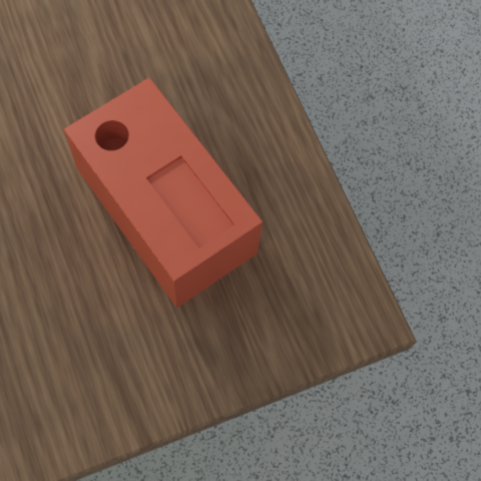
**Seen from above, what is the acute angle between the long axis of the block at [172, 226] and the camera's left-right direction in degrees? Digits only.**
54

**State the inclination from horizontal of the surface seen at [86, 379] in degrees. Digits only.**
0

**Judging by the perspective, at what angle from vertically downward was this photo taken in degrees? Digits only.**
20

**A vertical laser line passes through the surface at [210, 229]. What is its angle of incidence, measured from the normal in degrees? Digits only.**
0

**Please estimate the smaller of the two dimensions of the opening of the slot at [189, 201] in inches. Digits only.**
1.4

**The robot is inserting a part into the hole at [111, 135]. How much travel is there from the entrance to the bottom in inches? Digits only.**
1.2

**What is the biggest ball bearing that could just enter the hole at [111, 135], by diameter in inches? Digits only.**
1.1

